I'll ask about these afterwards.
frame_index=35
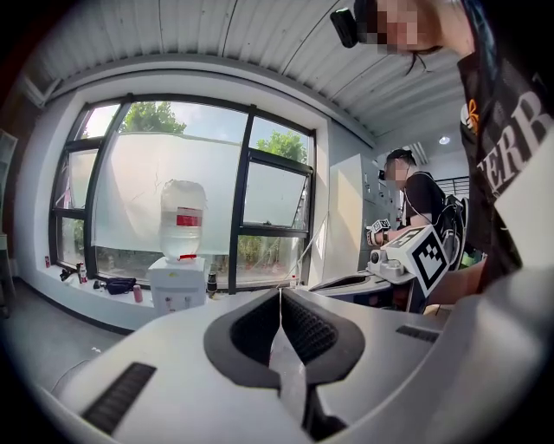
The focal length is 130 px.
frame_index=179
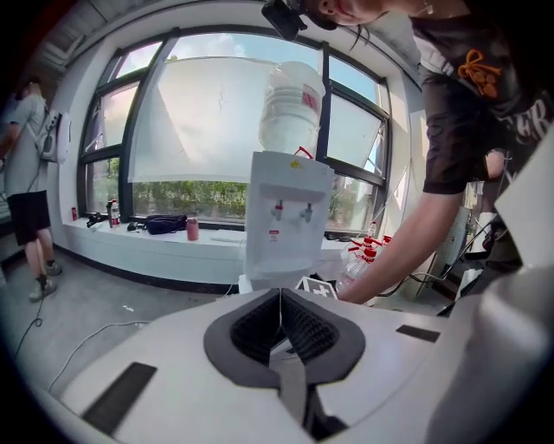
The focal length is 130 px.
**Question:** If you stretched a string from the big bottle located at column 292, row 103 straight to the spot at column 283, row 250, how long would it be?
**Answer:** About 56 centimetres.

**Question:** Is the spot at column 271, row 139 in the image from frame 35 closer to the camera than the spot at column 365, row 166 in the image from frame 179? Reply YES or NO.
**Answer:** NO.

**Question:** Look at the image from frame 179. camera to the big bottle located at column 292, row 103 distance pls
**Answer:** About 38 centimetres.

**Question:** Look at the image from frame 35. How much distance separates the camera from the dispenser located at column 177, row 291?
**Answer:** About 56 centimetres.

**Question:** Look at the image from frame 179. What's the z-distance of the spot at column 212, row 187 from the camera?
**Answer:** About 98 centimetres.

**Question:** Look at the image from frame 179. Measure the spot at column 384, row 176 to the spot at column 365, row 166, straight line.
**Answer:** About 30 centimetres.

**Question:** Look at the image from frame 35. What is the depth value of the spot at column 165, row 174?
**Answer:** About 104 centimetres.

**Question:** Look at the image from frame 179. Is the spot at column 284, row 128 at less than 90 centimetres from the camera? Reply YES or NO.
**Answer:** YES.

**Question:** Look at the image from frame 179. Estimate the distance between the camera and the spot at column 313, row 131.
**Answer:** About 46 centimetres.

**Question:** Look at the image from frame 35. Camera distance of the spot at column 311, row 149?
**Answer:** About 170 centimetres.

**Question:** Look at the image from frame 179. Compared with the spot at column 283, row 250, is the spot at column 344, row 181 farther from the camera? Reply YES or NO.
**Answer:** YES.

